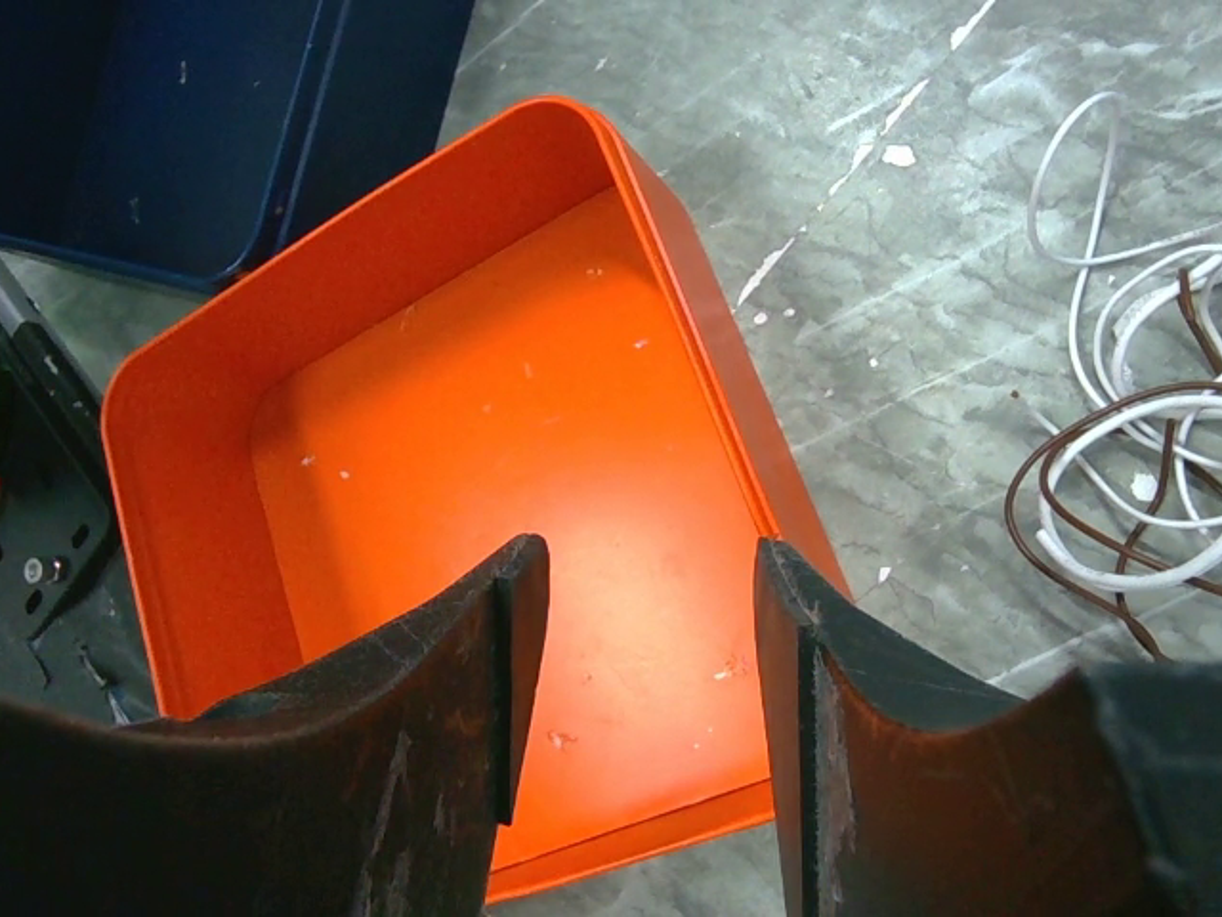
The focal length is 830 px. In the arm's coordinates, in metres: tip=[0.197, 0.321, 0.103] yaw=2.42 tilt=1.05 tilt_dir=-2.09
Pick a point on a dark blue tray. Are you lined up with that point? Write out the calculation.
Dark blue tray: at (146, 134)
Spot straight below the gripper: (773, 564)
Gap right in the image: about -0.262 m
Gap up in the image: about 0.178 m
Image right, in the arm's axes = (cos(yaw), sin(yaw)) = (cos(2.42), sin(2.42)) = (-0.751, 0.661)
Image up, in the arm's axes = (-sin(yaw), cos(yaw)) = (-0.661, -0.751)
Move = gap right * image right + gap up * image up = -0.262 * (-0.751, 0.661) + 0.178 * (-0.661, -0.751) = (0.079, -0.307) m
New position = tip + move = (0.197, 0.321) + (0.079, -0.307) = (0.276, 0.014) m
Length of the move = sqrt(0.079^2 + (-0.307)^2) = 0.317 m
Lined up (within 0.02 m)? 0.317 >= 0.02, so no
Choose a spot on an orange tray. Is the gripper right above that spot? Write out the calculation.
Orange tray: at (466, 381)
Spot straight below the gripper: (773, 564)
Gap right in the image: about -0.102 m
Gap up in the image: about 0.060 m
Image right, in the arm's axes = (cos(yaw), sin(yaw)) = (cos(2.42), sin(2.42)) = (-0.751, 0.661)
Image up, in the arm's axes = (-sin(yaw), cos(yaw)) = (-0.661, -0.751)
Move = gap right * image right + gap up * image up = -0.102 * (-0.751, 0.661) + 0.060 * (-0.661, -0.751) = (0.037, -0.112) m
New position = tip + move = (0.197, 0.321) + (0.037, -0.112) = (0.234, 0.209) m
Length of the move = sqrt(0.037^2 + (-0.112)^2) = 0.118 m
Lined up (within 0.02 m)? 0.118 >= 0.02, so no
